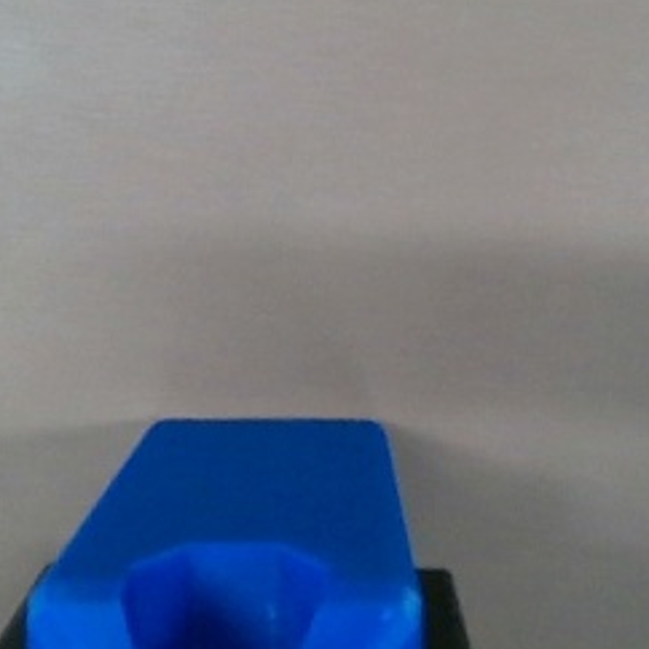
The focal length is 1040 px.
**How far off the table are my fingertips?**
I'd estimate 4.7 centimetres.

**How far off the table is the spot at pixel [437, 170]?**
It's 0.0 centimetres up.

